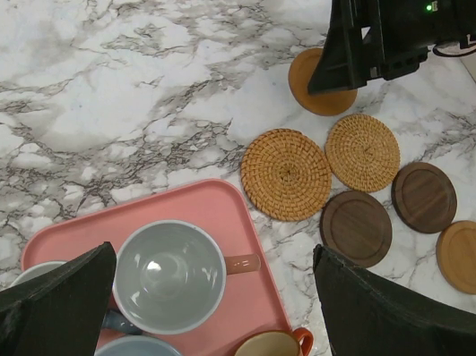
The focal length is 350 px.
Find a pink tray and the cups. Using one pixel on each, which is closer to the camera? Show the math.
Pink tray: pixel (257, 300), depth: about 36.1 cm
Cups: pixel (169, 275), depth: about 31.1 cm
Compare the depths: 31.1 < 36.1
Answer: cups
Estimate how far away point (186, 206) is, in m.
0.366
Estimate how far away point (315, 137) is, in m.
0.418
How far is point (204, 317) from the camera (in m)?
0.246
